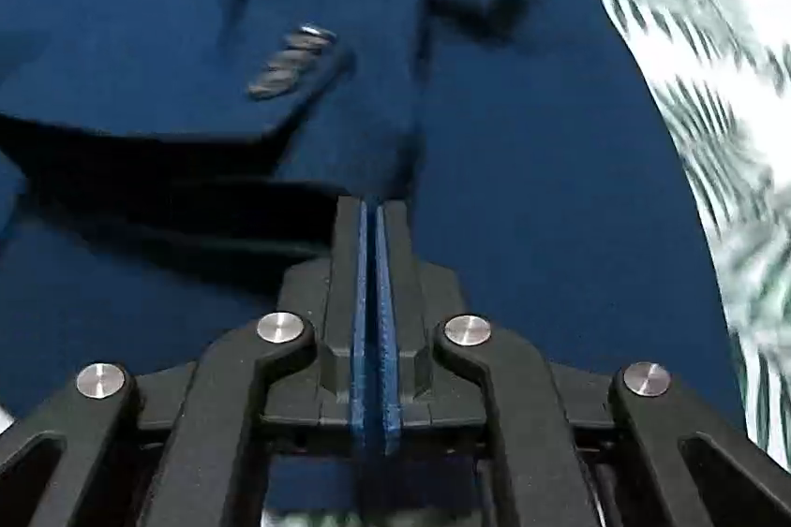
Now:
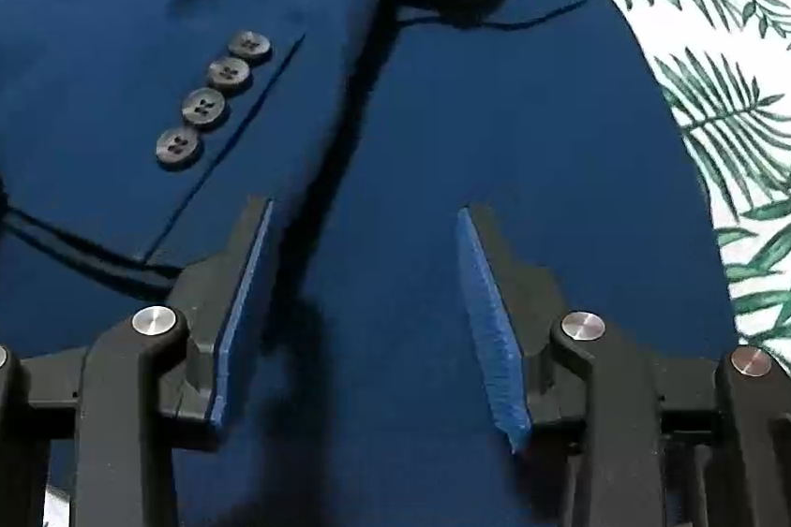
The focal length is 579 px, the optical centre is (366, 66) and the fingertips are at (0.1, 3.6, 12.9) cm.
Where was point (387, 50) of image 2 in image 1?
[428, 59]
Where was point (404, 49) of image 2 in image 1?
[440, 59]
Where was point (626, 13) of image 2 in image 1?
[625, 38]
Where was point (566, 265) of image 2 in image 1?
[575, 268]
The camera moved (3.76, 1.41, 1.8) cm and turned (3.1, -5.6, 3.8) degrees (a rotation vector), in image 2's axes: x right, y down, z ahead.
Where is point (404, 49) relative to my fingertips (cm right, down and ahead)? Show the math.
Match in image 1: (440, 59)
Lens distortion: small
Corrected for the turn = (440, 59) rotated by (-3.1, 5.6, -3.8) degrees = (499, 84)
Parallax in x = 499 - 404 = 95 px
Pixels from centre = 499 - 366 = 133 px
Depth = (focal length · move right - pixels from centre · move ahead) / parallax = (579 · 3.76 - 133 · 1.8) / 95 = (2177.04 - 239.4) / 95 = 1937.64 / 95 = 20.4 cm
Right of the camera = (x - centre x) · depth / focal length = (404 - 366) · 20.4 / 579 = 1.3 cm
Down from the camera = (y - centre y) · depth / focal length = (49 - 66) · 20.4 / 579 = -0.6 cm
Offset = (right, down, depth) - fingertips = (1.3, -0.6, 20.4) - (0.1, 3.6, 12.9) = (1.2, -4.2, 7.5) cm
Between the fingers? no
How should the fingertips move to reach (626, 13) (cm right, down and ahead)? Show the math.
Match in image 1: (625, 38)
Lens distortion: noticeable, but triangulation still works here
Corrected for the turn = (625, 38) rotated by (-3.1, 5.6, -3.8) degrees = (694, 49)
Parallax in x = 694 - 626 = 68 px
Pixels from centre = 694 - 366 = 328 px
Depth = (focal length · move right - pixels from centre · move ahead) / parallax = (579 · 3.76 - 328 · 1.8) / 68 = (2177.04 - 590.4) / 68 = 1586.64 / 68 = 23.3 cm
Right of the camera ≈ 11.4 cm
Down from the camera ≈ -2.3 cm
Offset = (right, down, depth) - fingertips = (11.4, -2.3, 23.3) - (0.1, 3.6, 12.9) = (11.3, -5.9, 10.4) cm
Between the fingers? no
